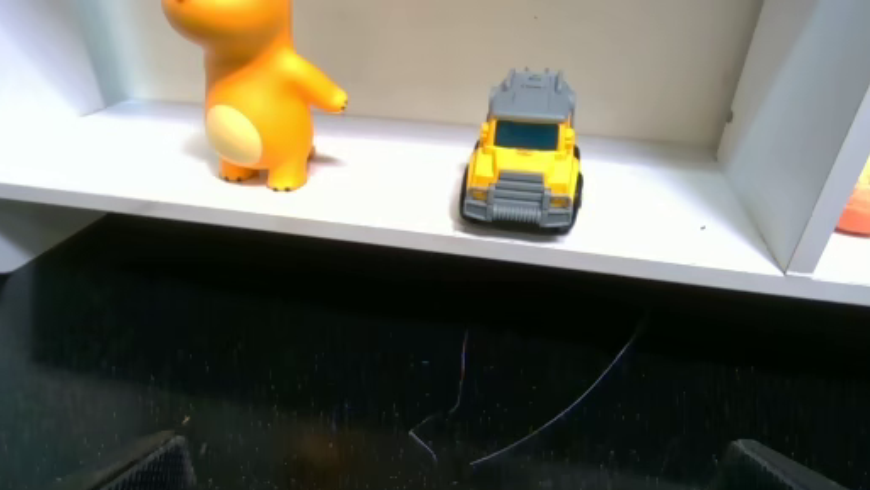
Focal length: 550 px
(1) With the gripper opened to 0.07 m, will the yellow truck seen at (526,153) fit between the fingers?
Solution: Yes.
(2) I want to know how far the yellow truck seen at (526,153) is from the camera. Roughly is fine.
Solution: 0.27 m.
